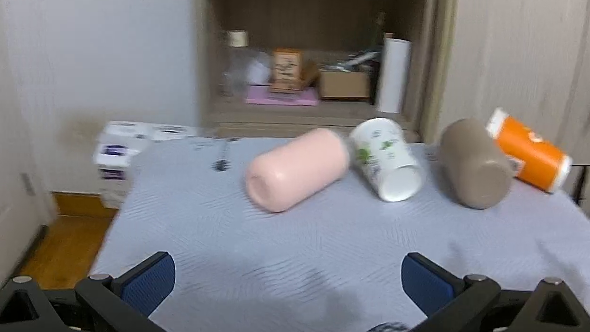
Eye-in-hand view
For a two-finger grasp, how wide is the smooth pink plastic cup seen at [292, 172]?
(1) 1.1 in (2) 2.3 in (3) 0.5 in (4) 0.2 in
2
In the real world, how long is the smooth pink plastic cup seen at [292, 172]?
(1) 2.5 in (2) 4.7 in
2
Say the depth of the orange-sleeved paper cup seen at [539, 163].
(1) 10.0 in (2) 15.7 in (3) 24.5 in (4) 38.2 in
2
